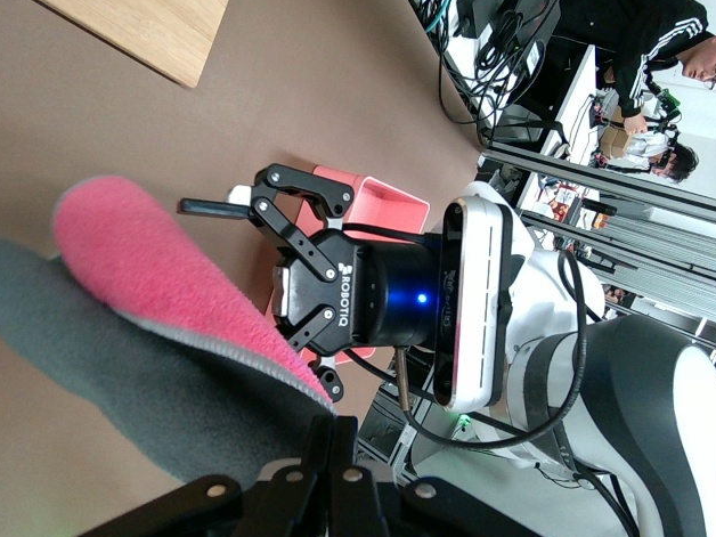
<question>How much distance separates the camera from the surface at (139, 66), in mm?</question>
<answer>441 millimeters.</answer>
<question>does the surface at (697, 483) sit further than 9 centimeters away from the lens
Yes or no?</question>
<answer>Yes.</answer>
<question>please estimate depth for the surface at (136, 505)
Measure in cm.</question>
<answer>67.2 centimeters.</answer>
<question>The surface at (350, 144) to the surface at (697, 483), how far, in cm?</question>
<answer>65.2 centimeters.</answer>
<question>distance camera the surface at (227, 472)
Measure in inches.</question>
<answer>6.3 inches.</answer>
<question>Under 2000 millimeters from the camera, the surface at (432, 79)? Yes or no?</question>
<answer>Yes.</answer>
